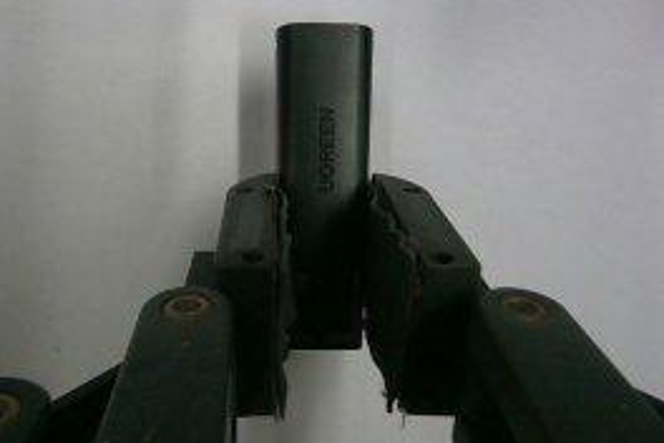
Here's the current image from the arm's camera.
> How wide is the black bar at (325, 49), for grasping purposes?
0.014 m
> What would a ruler say the black bar at (325, 49) is, lengthwise?
0.053 m
